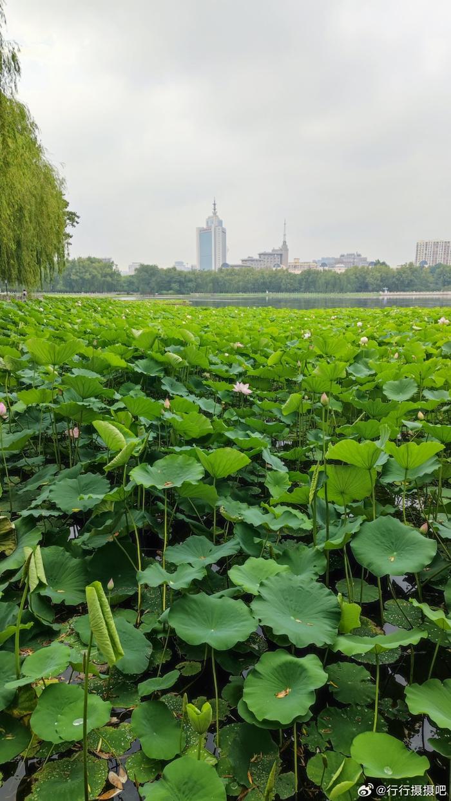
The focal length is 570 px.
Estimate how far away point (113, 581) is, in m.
3.023
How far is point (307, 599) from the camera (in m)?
2.412
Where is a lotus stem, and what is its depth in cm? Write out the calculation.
Location: (164, 548)
Edge pixels: (163, 611), (165, 492)
Span in the image = √((165 − 163)² + (611 − 492)²) = 119 px
Actual span ≈ 64.4 cm
Depth = focal length × actual span / span in the image = 570 × 64.4 / 119 = 308.5 cm
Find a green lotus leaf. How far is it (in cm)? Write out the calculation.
Location: (376, 642)
Edge pixels: (331, 647), (427, 635)
Span in the image = √((427 − 331)² + (647 − 635)²) = 97 px
Actual span ≈ 36.1 cm
Depth = focal length × actual span / span in the image = 570 × 36.1 / 97 = 212.1 cm
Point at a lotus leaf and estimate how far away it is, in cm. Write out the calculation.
Location: (298, 610)
Edge pixels: (259, 591), (337, 628)
Span in the image = √((337 − 259)² + (628 − 591)²) = 86 px
Actual span ≈ 36.0 cm
Depth = focal length × actual span / span in the image = 570 × 36.0 / 86 = 238.6 cm
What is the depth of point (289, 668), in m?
2.167
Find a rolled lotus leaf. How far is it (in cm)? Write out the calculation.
Location: (102, 623)
Edge pixels: (92, 583), (115, 664)
Span in the image = √((115 − 92)² + (664 − 583)²) = 84 px
Actual span ≈ 26.3 cm
Depth = focal length × actual span / span in the image = 570 × 26.3 / 84 = 178.5 cm
